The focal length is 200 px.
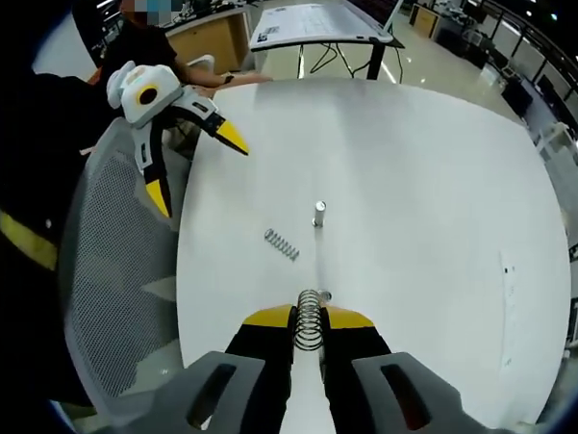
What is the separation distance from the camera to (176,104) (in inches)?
7.87

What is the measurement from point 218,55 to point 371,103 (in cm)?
196.1

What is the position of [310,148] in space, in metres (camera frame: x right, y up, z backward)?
(0.034, 0.114, -0.325)

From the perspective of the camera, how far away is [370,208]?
280mm

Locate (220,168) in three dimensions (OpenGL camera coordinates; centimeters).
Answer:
(-11.7, 8.2, -32.7)

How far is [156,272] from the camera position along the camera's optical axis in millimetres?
266

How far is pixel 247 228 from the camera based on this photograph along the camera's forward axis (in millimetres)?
285

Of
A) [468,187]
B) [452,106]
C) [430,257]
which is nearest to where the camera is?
[430,257]

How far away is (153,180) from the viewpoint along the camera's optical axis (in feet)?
0.656

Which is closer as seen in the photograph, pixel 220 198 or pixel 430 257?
pixel 430 257

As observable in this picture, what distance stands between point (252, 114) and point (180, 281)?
333 millimetres

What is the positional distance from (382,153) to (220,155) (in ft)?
0.928

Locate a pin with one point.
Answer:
(325,296)

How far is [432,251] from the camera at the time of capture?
246 millimetres

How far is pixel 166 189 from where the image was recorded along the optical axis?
218mm

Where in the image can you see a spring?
(309,334)

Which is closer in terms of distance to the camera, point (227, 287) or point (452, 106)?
point (227, 287)

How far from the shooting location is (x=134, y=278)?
0.229 metres

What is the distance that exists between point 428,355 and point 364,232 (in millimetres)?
218
